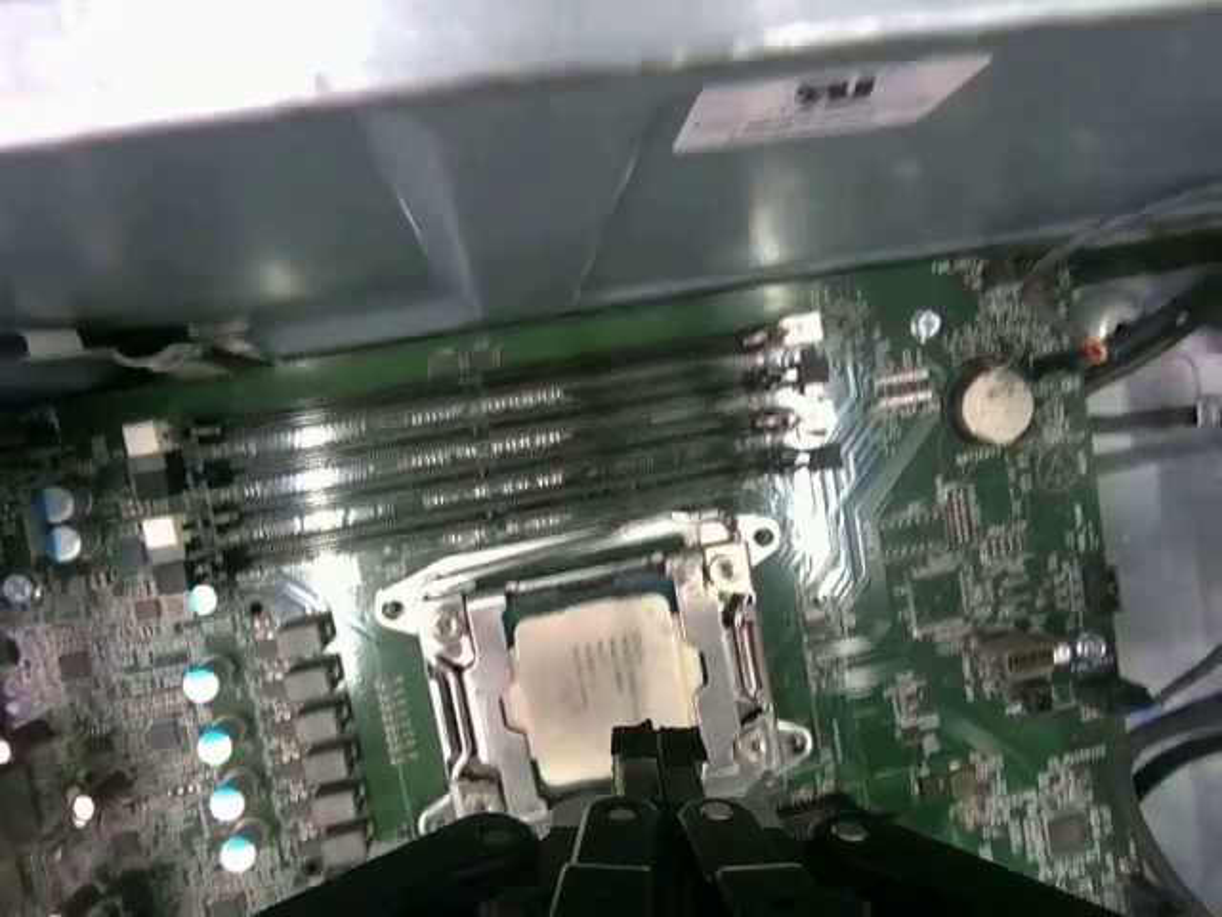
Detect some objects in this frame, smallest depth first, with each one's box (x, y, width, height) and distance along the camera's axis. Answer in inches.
cylindrical capacitor: [34, 485, 58, 40], 6.7 in
cylindrical capacitor: [46, 523, 55, 41], 6.7 in
cylindrical capacitor: [69, 770, 63, 59], 6.7 in
cylindrical capacitor: [187, 583, 33, 34], 6.9 in
cylindrical capacitor: [181, 655, 52, 50], 6.9 in
cylindrical capacitor: [0, 571, 40, 35], 6.9 in
cylindrical capacitor: [197, 714, 49, 52], 6.9 in
black cable: [1107, 695, 115, 222], 7.0 in
cylindrical capacitor: [208, 768, 50, 55], 7.0 in
cylindrical capacitor: [220, 820, 47, 55], 7.0 in
green motherboard: [0, 258, 1134, 659], 7.2 in
metal CPU socket bracket: [374, 512, 439, 319], 7.3 in
black cable: [1085, 269, 137, 125], 8.5 in
black cable: [1132, 734, 90, 66], 8.7 in
black cable: [1088, 405, 111, 29], 9.0 in

